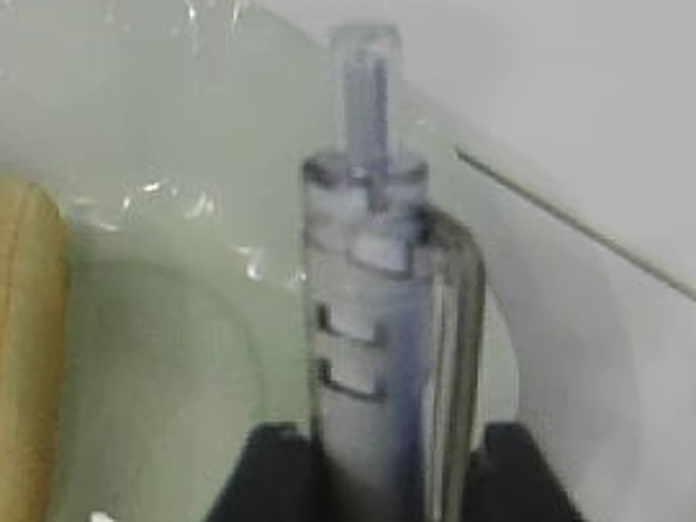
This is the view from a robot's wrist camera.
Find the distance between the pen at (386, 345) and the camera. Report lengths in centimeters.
It's 10.7 centimeters away.

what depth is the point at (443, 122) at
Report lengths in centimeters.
The depth is 41.2 centimeters.

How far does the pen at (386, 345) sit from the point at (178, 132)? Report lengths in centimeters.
It's about 28.1 centimeters.

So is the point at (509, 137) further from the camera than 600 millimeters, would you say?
No.

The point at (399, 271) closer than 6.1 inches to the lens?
Yes.

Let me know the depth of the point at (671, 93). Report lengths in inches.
That's 16.3 inches.

